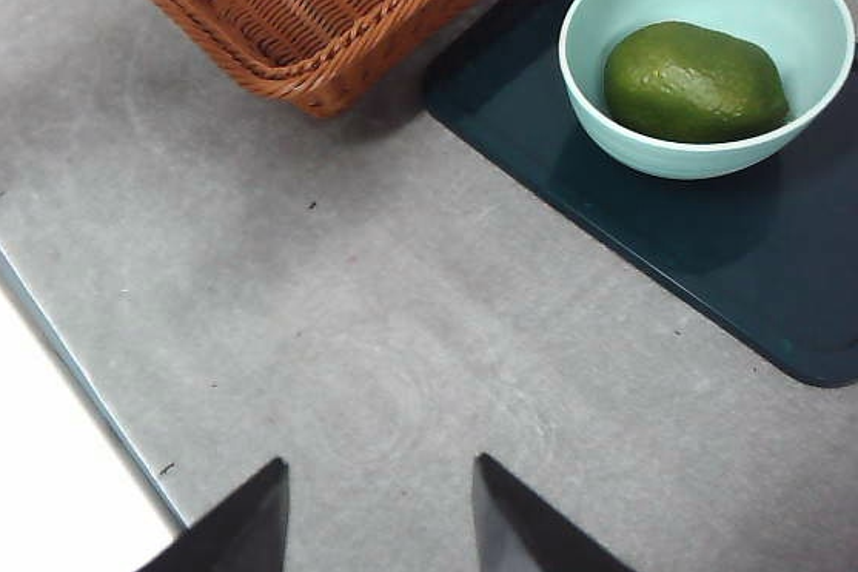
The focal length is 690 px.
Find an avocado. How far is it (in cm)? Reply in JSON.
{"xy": [692, 82], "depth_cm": 30.3}
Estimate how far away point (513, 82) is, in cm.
38.5
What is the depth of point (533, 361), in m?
0.32
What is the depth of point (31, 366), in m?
0.38
